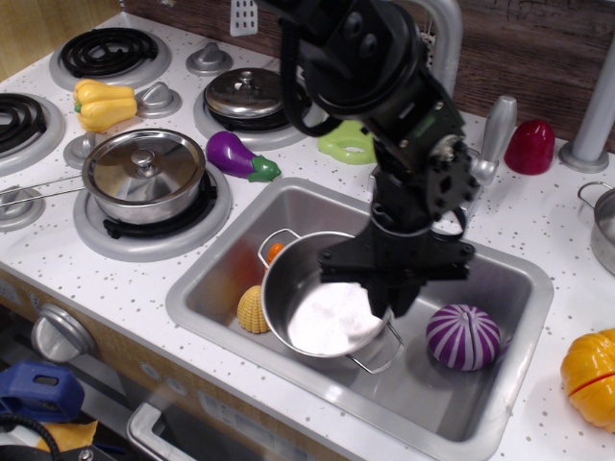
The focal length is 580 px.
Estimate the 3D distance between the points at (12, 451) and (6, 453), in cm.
0.3
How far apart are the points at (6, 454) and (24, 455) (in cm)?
0.8
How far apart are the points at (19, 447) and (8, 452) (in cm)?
0.5
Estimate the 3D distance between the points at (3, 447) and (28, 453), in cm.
1.3
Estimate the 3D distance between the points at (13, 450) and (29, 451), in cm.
0.7
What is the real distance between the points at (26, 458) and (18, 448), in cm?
0.6
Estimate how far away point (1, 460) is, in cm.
26.1
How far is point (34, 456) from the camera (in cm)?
26.2
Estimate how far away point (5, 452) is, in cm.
26.3
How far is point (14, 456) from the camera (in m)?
0.262
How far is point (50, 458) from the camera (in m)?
0.262
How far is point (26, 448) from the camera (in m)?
0.265
